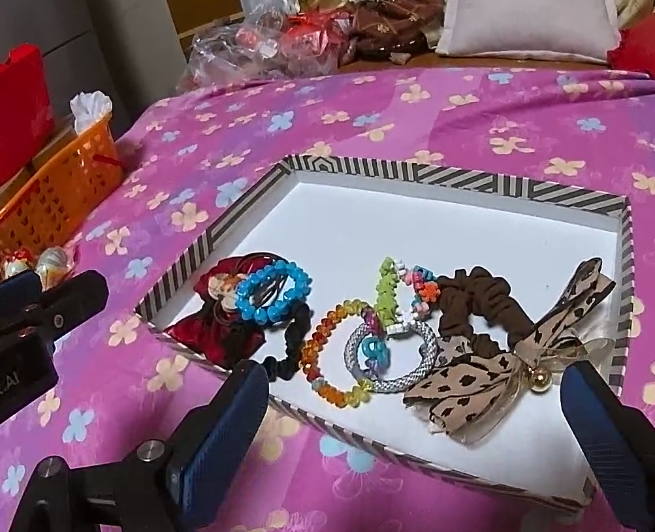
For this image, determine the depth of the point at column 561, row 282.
0.247 m
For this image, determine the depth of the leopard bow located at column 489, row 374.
0.193 m
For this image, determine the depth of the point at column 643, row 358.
0.187 m
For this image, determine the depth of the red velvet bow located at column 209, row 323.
0.296 m
